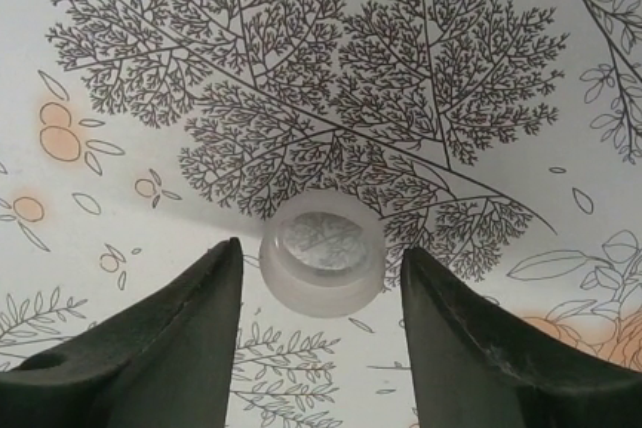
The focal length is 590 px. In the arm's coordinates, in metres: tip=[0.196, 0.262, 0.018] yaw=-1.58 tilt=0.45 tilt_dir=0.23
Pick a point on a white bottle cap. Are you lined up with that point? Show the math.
White bottle cap: at (322, 252)
Going straight down, the gripper lands at: (321, 252)
Error right in the picture ≈ 0.000 m
Error up in the picture ≈ 0.000 m
Picture right, in the arm's axes = (cos(yaw), sin(yaw)) = (cos(-1.58), sin(-1.58)) = (-0.009, -1.000)
Picture up, in the arm's axes = (-sin(yaw), cos(yaw)) = (1.000, -0.009)
Move = error right × picture right + error up × picture up = 0.000 × (-0.009, -1.000) + 0.000 × (1.000, -0.009) = (0.000, 0.000) m
Target = tip + move = (0.196, 0.262) + (0.000, 0.000) = (0.196, 0.262) m
Distance to move = √(0.000² + 0.000²) = 0.000 m
Lined up (within 0.02 m)? 0.000 < 0.02, so yes
